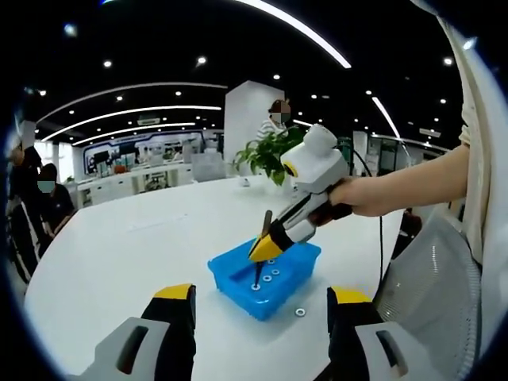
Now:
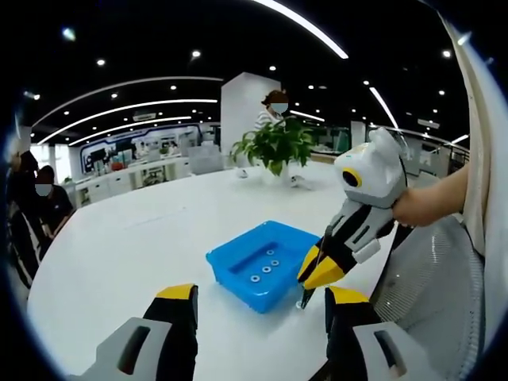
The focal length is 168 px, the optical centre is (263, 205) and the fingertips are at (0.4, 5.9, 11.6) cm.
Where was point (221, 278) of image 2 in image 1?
[222, 285]
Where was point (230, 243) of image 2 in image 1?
[232, 251]
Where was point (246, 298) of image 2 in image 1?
[246, 306]
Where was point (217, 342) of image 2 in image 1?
[216, 346]
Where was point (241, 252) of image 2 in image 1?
[243, 260]
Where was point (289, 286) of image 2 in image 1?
[289, 295]
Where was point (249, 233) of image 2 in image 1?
[250, 242]
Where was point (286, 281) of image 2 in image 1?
[287, 289]
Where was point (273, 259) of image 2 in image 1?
[274, 268]
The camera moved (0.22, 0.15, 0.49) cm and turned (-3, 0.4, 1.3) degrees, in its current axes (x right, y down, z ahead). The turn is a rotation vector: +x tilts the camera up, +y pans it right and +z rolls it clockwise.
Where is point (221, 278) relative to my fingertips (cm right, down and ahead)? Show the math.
Same point in image 1: (222, 285)
Lens distortion: small
With the camera's turn undone = (222, 285) rotated by (3, -0.4, -1.3) degrees = (223, 275)
Disparity in y = 275 - 278 = -3 px, too small to triangulate
Depth ≈ 23.3 cm
Right of the camera ≈ -6.4 cm
Down from the camera ≈ 11.0 cm
Offset = (right, down, depth) - fingertips = (-6.4, 11.0, 23.3) - (0.4, 5.9, 11.6) = (-6.8, 5.1, 11.7) cm
Between the fingers? no
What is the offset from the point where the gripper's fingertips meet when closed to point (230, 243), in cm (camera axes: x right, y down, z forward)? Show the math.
Same point in image 1: (232, 251)
Lens distortion: small
With the camera's turn undone = (232, 251) rotated by (3, -0.4, -1.3) degrees = (232, 242)
Disparity in x = 232 - 230 = 2 px, too small to triangulate
Depth ≈ 27.4 cm
Right of the camera ≈ -5.6 cm
Down from the camera ≈ 6.3 cm
Offset = (right, down, depth) - fingertips = (-5.6, 6.3, 27.4) - (0.4, 5.9, 11.6) = (-6.0, 0.4, 15.8) cm
Between the fingers? no
